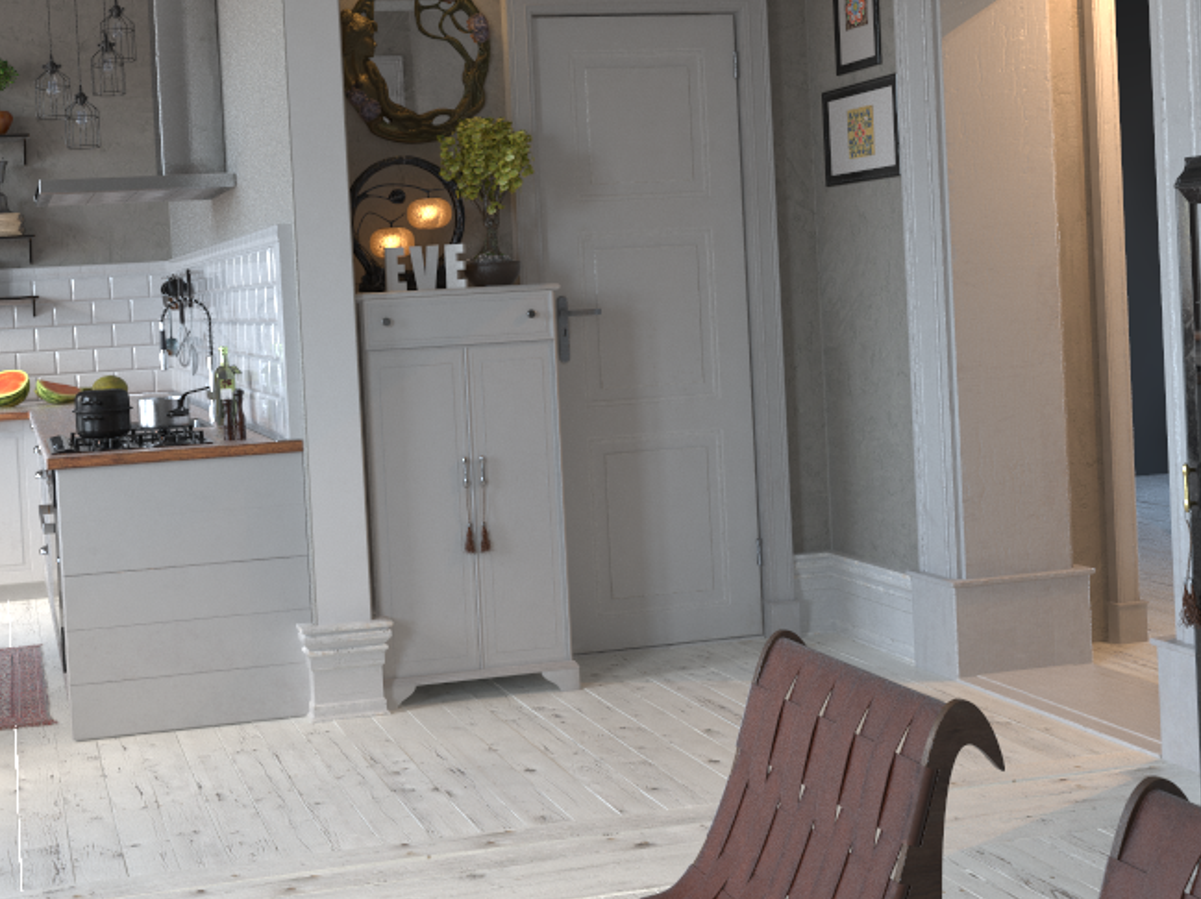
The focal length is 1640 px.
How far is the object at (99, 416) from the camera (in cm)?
513.7
